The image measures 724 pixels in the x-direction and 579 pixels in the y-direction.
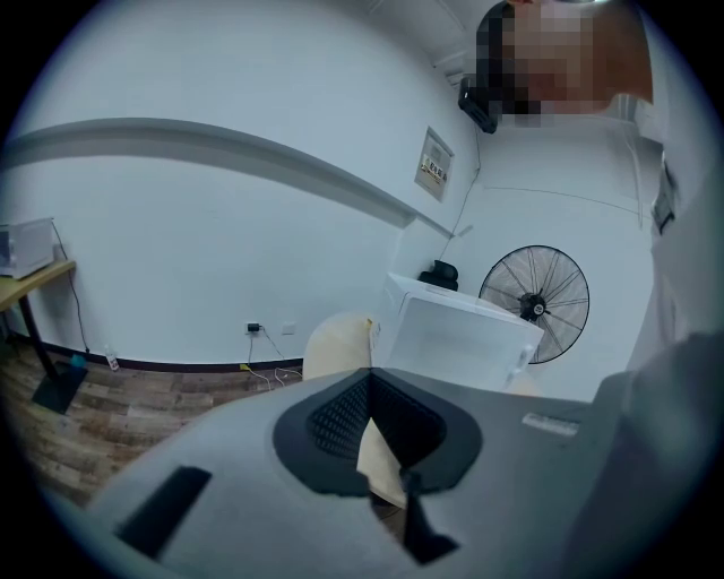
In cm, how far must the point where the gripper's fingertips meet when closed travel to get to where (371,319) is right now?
68.6

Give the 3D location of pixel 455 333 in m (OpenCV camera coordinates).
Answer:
(0.189, 0.102, 0.335)

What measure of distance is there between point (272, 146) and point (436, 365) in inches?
45.80

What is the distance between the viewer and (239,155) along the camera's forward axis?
0.66 meters

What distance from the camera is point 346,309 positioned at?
1406mm

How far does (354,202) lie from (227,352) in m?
1.38

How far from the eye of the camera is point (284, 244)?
3.209 feet

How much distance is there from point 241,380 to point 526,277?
80.73 inches

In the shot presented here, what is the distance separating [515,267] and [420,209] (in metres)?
0.83

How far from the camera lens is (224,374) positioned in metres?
0.94

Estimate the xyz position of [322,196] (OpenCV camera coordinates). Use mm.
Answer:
(-283, -577, 1005)

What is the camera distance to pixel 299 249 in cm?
103.8

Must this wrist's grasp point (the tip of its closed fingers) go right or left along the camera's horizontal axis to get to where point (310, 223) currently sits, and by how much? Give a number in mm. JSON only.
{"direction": "left", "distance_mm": 369}

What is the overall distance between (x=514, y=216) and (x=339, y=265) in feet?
5.67

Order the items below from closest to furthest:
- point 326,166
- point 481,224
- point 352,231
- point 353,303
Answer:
1. point 326,166
2. point 352,231
3. point 353,303
4. point 481,224

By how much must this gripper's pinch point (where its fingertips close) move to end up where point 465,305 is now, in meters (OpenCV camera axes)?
(0.224, -0.006, 0.259)

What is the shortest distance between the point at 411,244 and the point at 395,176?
599 millimetres

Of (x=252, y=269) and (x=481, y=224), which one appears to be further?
(x=481, y=224)

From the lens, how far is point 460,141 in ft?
4.35

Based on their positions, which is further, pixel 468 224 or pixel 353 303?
pixel 468 224

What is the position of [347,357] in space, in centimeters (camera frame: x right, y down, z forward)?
(-5.7, 21.6, 48.5)

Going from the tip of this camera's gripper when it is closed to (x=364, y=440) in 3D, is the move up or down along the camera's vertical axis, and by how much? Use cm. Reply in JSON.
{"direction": "down", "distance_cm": 23.5}

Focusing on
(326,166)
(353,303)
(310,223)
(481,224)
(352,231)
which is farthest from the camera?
(481,224)

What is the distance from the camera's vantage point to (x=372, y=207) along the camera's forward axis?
122.9 centimetres

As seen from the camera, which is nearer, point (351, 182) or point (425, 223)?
point (351, 182)

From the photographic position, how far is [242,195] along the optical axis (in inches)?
29.52

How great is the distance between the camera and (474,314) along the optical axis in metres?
0.33
